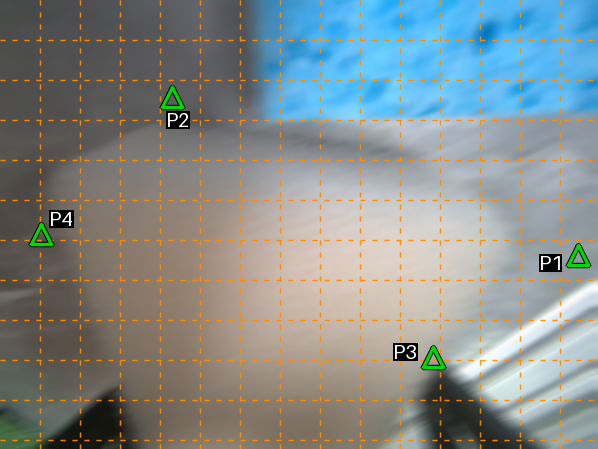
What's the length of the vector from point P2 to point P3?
4.1 inches
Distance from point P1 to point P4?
5.9 inches
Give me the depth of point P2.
2.0 inches
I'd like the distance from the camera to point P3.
3.4 inches
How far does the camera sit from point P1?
3.0 inches
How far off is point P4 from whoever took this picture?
2.6 inches
